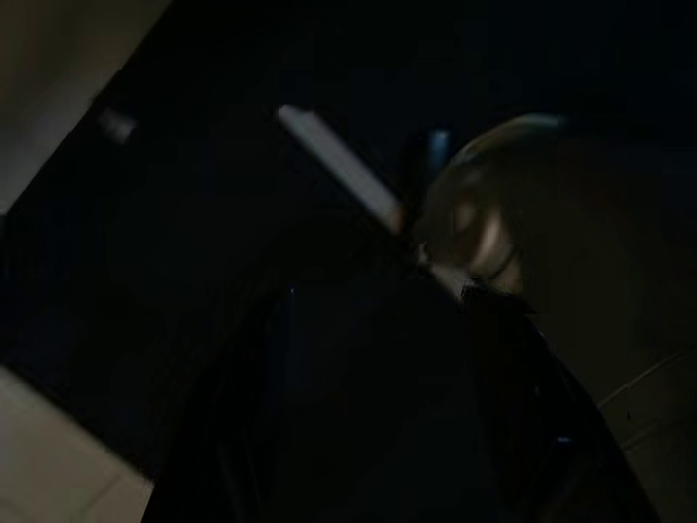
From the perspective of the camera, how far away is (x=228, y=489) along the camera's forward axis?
70 millimetres

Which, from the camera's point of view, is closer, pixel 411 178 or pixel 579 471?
pixel 579 471

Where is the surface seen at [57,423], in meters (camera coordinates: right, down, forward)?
(-0.446, 0.251, 0.667)

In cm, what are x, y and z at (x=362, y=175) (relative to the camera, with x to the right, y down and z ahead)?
(1.4, -10.9, 59.4)

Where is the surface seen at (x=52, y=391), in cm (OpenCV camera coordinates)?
(-44.3, 19.8, 65.3)

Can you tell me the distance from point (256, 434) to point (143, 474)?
0.755 meters

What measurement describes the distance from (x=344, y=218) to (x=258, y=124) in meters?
0.165

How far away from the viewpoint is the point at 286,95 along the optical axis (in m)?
0.569

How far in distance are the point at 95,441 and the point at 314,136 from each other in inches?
22.27

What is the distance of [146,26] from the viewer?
1.797 ft

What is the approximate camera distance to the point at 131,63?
556 mm

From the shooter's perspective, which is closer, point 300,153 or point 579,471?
point 579,471

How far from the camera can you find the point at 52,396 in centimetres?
65.4

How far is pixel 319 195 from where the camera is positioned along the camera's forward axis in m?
0.598

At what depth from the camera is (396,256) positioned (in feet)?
2.004

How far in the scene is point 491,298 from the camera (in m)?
0.098

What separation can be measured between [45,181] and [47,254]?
100 millimetres

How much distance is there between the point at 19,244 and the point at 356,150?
47.8 centimetres

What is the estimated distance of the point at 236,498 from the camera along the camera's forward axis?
0.069 metres

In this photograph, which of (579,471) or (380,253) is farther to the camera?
(380,253)

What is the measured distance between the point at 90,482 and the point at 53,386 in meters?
0.173
